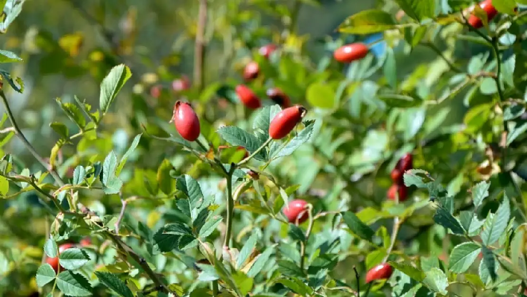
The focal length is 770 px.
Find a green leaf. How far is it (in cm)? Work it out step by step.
Position in the image: (368, 23)
Edges: (339, 26), (393, 19)
Apparent size = sqrt((393 - 339)^2 + (26 - 19)^2) = 54 px
Physical size: about 3.3 cm
Distance = focal length * physical size / apparent size = 770 * 3.3 / 54 = 47.1 cm
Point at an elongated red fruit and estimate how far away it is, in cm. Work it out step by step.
Position in the image: (186, 120)
Edges: (178, 100), (193, 140)
Apparent size = sqrt((193 - 178)^2 + (140 - 100)^2) = 43 px
Physical size: about 2.1 cm
Distance = focal length * physical size / apparent size = 770 * 2.1 / 43 = 37.6 cm
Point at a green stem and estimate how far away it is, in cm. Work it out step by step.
Position in the image: (254, 153)
Edges: (236, 166), (272, 138)
Apparent size = sqrt((272 - 236)^2 + (166 - 138)^2) = 46 px
Physical size: about 2.1 cm
Distance = focal length * physical size / apparent size = 770 * 2.1 / 46 = 35.2 cm
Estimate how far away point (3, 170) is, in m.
0.367
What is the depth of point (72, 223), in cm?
37.8
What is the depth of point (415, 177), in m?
0.366
